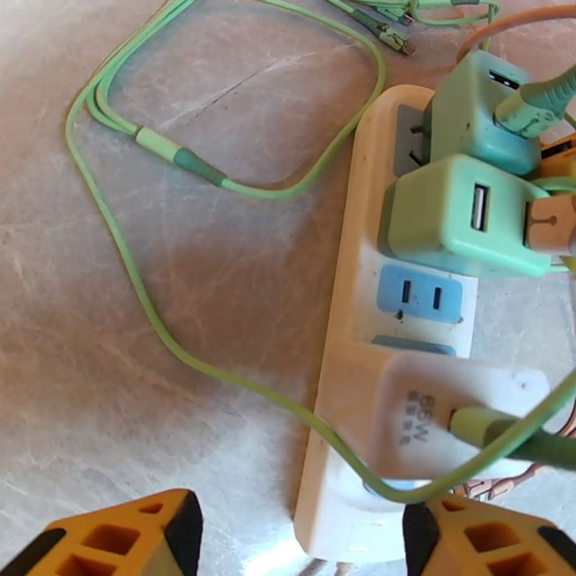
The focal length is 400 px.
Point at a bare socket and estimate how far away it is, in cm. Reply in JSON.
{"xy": [420, 297], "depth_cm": 13.7}
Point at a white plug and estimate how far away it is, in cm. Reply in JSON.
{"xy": [443, 407], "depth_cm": 9.4}
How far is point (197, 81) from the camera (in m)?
0.154
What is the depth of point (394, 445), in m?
0.093
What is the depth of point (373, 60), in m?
0.170
